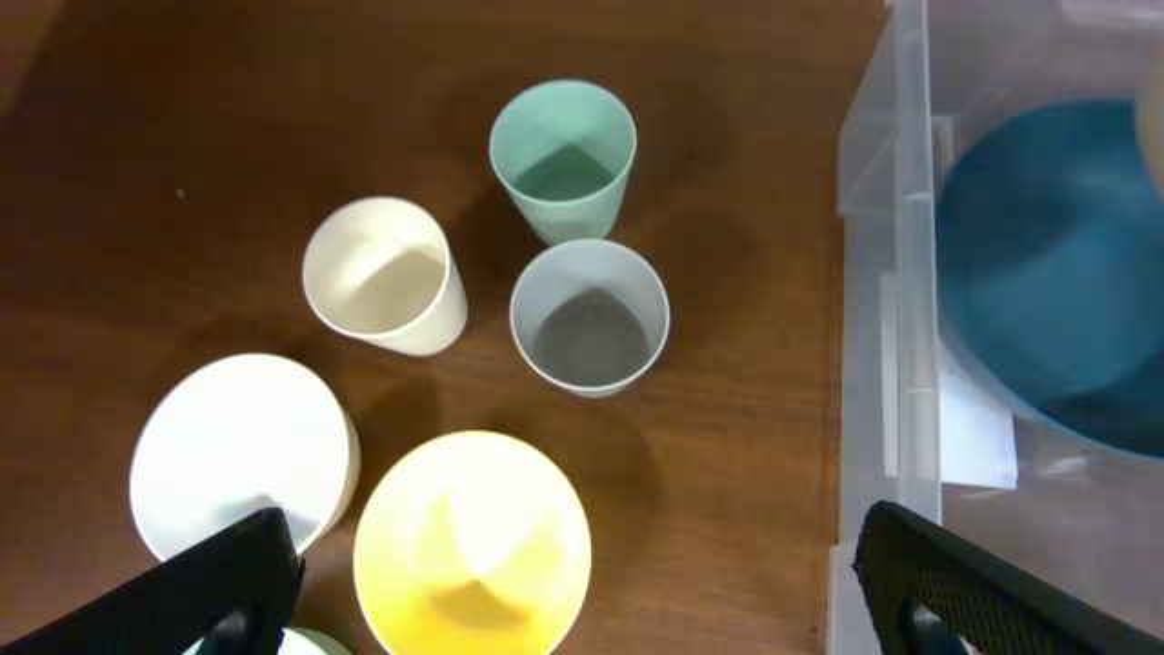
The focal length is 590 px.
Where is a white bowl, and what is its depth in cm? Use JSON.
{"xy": [248, 446], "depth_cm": 36.3}
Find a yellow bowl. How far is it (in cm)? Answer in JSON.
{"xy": [470, 566], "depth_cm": 33.4}
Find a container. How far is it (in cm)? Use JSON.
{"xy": [979, 60], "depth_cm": 33.9}
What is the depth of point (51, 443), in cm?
37.6
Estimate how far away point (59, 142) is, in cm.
44.1
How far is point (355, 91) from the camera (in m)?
0.436
